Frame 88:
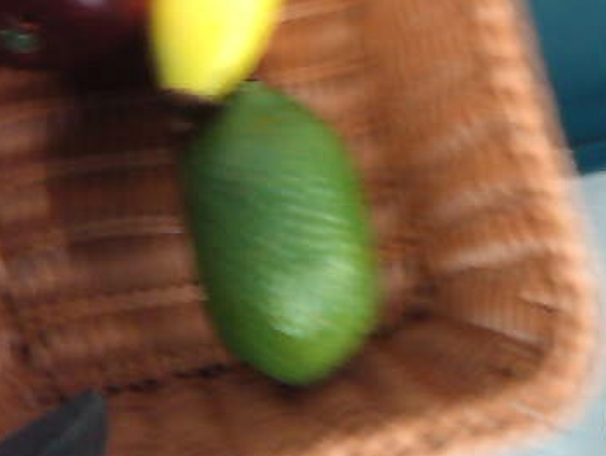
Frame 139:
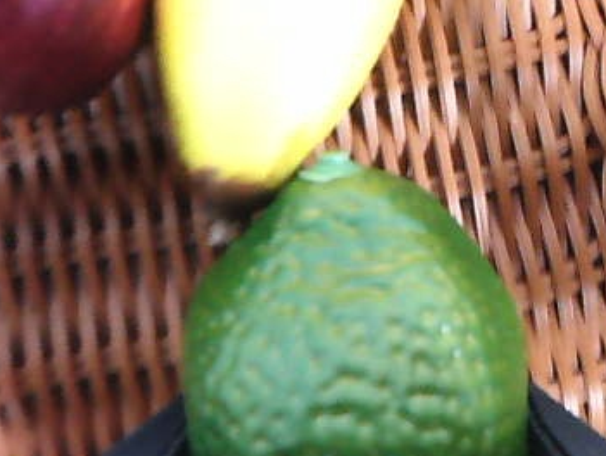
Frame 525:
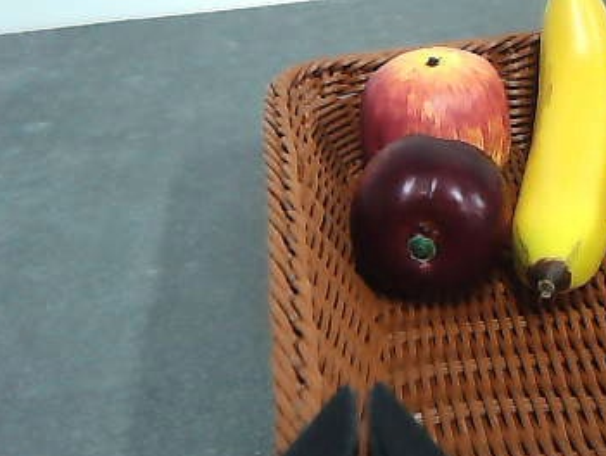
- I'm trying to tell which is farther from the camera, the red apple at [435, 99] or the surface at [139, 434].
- Comparing the surface at [139, 434] and the red apple at [435, 99], the more distant object is the red apple at [435, 99].
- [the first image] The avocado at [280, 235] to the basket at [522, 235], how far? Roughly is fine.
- The basket at [522, 235] lies at a distance from the avocado at [280, 235] of about 7 cm.
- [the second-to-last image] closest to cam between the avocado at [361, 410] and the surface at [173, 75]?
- Of the two, the avocado at [361, 410] and the surface at [173, 75], the one nearest the camera is the avocado at [361, 410].
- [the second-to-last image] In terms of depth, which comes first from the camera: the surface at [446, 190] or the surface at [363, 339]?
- Between the surface at [363, 339] and the surface at [446, 190], the nearer to the camera turns out to be the surface at [363, 339].
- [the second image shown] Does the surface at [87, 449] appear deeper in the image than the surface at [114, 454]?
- Yes.
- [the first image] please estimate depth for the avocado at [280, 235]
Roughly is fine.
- The avocado at [280, 235] sits 21 cm from the camera.
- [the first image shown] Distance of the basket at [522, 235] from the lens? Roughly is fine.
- The distance between the lens and the basket at [522, 235] is 23 cm.
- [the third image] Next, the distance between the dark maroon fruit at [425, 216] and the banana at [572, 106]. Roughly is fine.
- The dark maroon fruit at [425, 216] and the banana at [572, 106] sit about 10 cm from each other.
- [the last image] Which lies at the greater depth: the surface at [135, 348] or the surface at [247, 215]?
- Out of the surface at [135, 348] and the surface at [247, 215], the one further from the camera is the surface at [247, 215].
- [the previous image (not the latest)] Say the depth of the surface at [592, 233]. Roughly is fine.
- Looking through the camera, the surface at [592, 233] is about 16 cm away.
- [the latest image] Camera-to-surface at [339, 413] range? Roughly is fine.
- Looking through the camera, the surface at [339, 413] is about 11 cm away.
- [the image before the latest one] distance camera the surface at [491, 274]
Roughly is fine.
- The surface at [491, 274] appears at a camera distance of 11 cm.
